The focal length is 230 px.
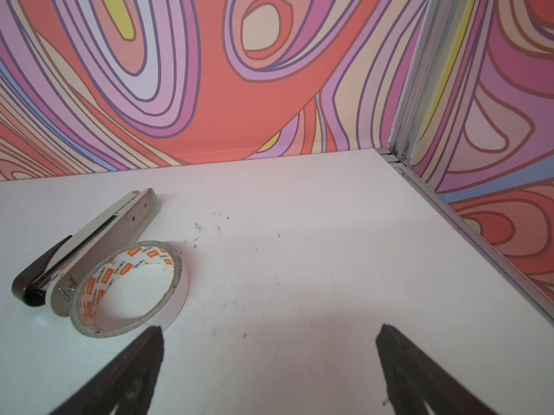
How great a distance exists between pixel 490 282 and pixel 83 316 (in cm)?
35.4

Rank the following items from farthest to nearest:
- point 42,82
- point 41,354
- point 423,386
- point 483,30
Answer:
point 42,82
point 483,30
point 41,354
point 423,386

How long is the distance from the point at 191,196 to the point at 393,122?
384 millimetres

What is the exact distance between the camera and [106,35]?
0.322 m

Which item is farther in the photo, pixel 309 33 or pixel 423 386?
pixel 309 33

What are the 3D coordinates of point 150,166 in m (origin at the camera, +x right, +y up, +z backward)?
(-0.242, 0.073, -0.433)

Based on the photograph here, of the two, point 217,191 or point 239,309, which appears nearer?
point 239,309

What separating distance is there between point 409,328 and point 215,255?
0.188 metres

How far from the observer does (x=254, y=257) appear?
249mm

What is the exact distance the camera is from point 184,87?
1.212 ft

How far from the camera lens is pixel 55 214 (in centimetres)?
30.8

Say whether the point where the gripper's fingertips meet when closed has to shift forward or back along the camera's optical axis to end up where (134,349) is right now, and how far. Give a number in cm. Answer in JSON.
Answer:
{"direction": "back", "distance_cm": 1.7}

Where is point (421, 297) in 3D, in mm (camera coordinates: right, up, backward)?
(128, -75, -214)

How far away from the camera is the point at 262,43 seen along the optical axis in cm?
34.9

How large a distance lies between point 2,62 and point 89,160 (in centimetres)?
16.1

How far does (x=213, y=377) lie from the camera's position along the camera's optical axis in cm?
16.8

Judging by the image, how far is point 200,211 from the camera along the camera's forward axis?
307 millimetres

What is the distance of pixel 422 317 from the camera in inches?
7.89

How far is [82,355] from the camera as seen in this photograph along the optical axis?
178 millimetres

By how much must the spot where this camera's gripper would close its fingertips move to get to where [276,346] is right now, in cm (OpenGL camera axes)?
(0.4, -5.3, -9.0)

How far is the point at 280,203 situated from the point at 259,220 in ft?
0.141

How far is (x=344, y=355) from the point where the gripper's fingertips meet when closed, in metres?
0.115

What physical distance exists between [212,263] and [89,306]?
0.358 feet

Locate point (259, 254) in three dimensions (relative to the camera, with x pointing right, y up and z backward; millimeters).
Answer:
(-20, -48, -252)

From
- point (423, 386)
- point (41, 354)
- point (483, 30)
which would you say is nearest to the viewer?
point (423, 386)

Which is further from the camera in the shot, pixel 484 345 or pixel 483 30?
pixel 483 30

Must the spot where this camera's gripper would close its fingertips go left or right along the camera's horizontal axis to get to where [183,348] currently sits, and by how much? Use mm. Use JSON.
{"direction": "left", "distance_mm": 69}
